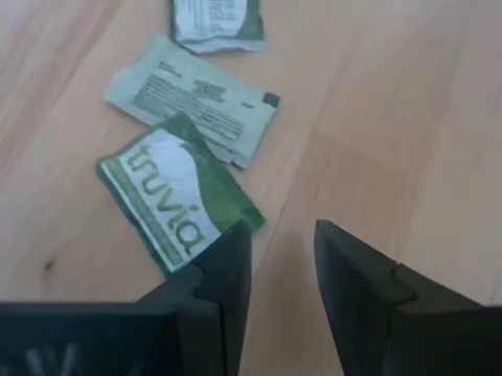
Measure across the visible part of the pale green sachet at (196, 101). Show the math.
Physical span ≈ 5.9 cm
Opposite edges: (128, 66), (261, 135)
Apparent span = √((261 − 128)² + (135 − 66)²) = 150 px
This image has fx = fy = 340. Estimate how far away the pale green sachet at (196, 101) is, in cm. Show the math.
Distance = focal length × physical span / apparent span = 340 × 5.9 / 150 = 13.4 cm
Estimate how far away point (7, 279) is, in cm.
11.0
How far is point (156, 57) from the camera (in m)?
0.134
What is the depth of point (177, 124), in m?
0.126
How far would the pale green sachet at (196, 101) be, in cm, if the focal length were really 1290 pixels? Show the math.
Distance = focal length × physical span / apparent span = 1290 × 5.9 / 150 = 50.7 cm
